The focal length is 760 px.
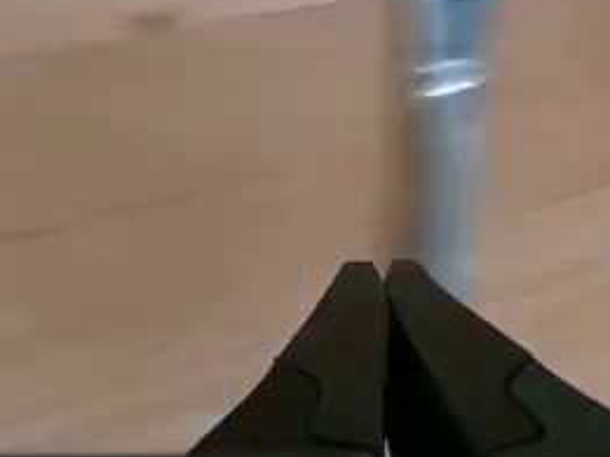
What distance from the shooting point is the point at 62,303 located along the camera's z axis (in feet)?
0.40

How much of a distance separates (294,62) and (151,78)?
0.080 feet

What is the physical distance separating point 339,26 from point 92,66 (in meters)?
0.04

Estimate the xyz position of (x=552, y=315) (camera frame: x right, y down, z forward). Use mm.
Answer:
(53, 18, 164)

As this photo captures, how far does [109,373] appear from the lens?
128 millimetres

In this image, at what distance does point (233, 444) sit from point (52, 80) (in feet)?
0.24

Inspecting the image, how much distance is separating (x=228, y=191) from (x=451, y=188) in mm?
44

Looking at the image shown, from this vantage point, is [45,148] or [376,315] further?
[45,148]

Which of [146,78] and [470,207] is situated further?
[470,207]

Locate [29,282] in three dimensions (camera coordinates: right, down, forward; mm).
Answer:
(-43, 8, 119)

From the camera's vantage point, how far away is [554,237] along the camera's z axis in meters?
0.16

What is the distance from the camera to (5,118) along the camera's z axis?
0.11 metres

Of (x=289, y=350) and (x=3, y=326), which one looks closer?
(x=289, y=350)

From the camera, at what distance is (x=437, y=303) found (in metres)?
0.09

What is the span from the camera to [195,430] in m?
0.14

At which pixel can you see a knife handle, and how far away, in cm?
[449,19], 13.5 cm

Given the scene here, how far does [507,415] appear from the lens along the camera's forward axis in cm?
6.5

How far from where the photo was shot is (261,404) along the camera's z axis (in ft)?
0.22
